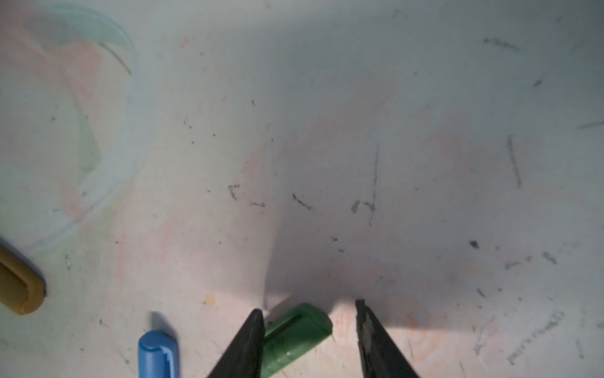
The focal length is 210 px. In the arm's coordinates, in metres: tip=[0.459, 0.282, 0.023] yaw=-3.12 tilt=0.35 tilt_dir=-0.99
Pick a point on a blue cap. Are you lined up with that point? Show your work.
Blue cap: at (158, 349)
Going straight down, the gripper lands at: (305, 319)
Gap right in the picture ≈ -0.076 m
Gap up in the picture ≈ -0.022 m
Picture right, in the arm's axes = (cos(yaw), sin(yaw)) = (cos(-3.12), sin(-3.12)) = (-1.000, -0.022)
Picture up, in the arm's axes = (-sin(yaw), cos(yaw)) = (0.022, -1.000)
Move = gap right * picture right + gap up * picture up = -0.076 * (-1.000, -0.022) + (-0.022) * (0.022, -1.000) = (0.076, 0.024) m
Goal = tip + move = (0.459, 0.282) + (0.076, 0.024) = (0.535, 0.306) m
Distance to move = sqrt(0.076^2 + 0.024^2) = 0.080 m
Lined up (within 0.02 m)? 0.080 >= 0.02, so no
